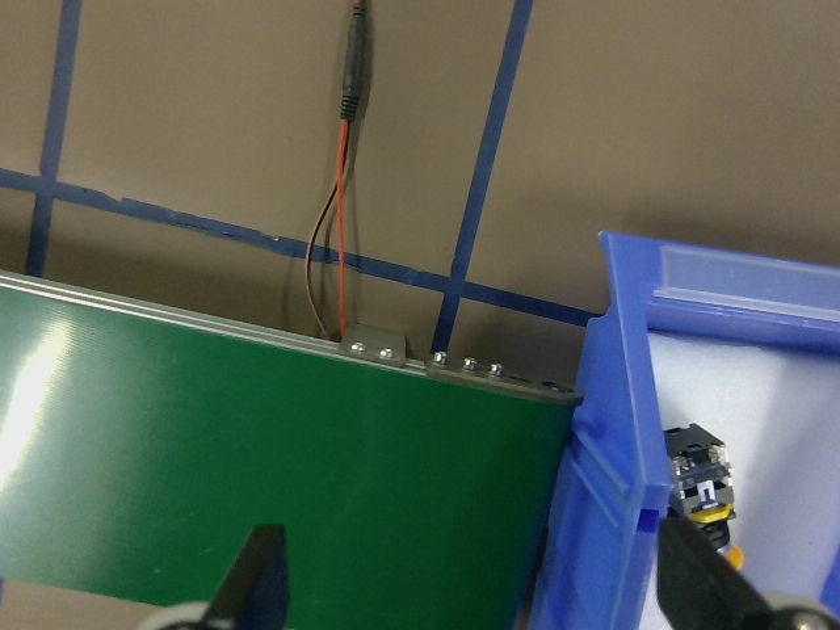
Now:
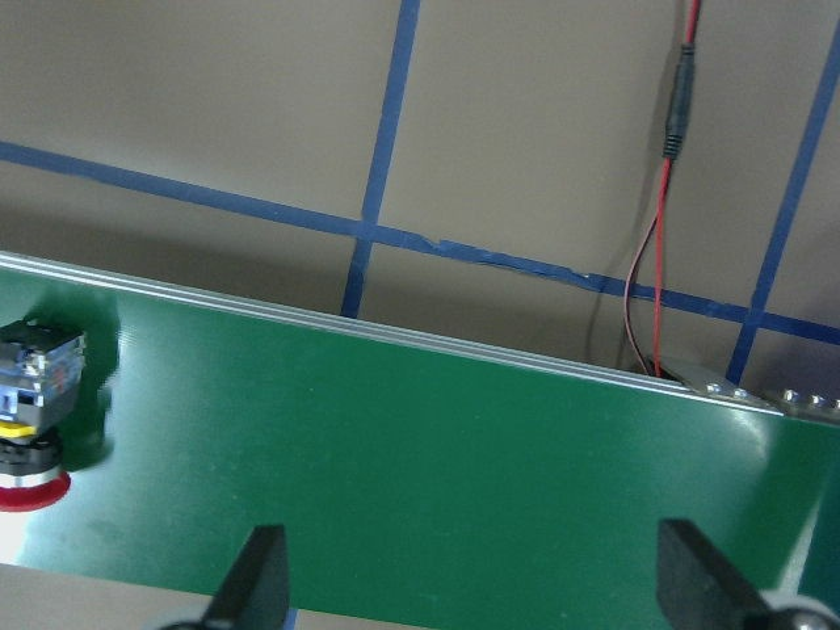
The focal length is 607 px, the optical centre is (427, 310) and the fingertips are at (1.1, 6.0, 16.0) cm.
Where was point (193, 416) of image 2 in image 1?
out of view
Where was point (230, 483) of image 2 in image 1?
out of view
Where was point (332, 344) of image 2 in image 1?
out of view
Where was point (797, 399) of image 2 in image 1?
[447, 361]
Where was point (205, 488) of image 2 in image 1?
out of view
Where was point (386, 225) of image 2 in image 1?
[66, 181]
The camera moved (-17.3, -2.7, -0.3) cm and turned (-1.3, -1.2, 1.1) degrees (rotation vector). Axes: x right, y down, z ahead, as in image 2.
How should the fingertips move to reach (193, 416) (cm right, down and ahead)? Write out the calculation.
Same point in image 1: out of view, so can't triangulate
Depth ~ 28.8 cm
Right of the camera = (x - centre x) * depth / focal length = (193 - 427) * 28.8 / 607 = -11.1 cm
Down from the camera = (y - centre y) * depth / focal length = (416 - 310) * 28.8 / 607 = 5.0 cm
From the fingertips = (right, down, depth) - fingertips = (-11.1, 5.0, 28.8) - (1.1, 6.0, 16.0) = (-12.2, -1.0, 12.8) cm
Between the fingers? no
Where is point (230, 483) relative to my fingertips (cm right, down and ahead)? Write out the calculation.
Same point in image 1: out of view, so can't triangulate
Depth ~ 29.6 cm
Right of the camera = (x - centre x) * depth / focal length = (230 - 427) * 29.6 / 607 = -9.6 cm
Down from the camera = (y - centre y) * depth / focal length = (483 - 310) * 29.6 / 607 = 8.4 cm
From the fingertips = (right, down, depth) - fingertips = (-9.6, 8.4, 29.6) - (1.1, 6.0, 16.0) = (-10.7, 2.4, 13.6) cm
Between the fingers? no
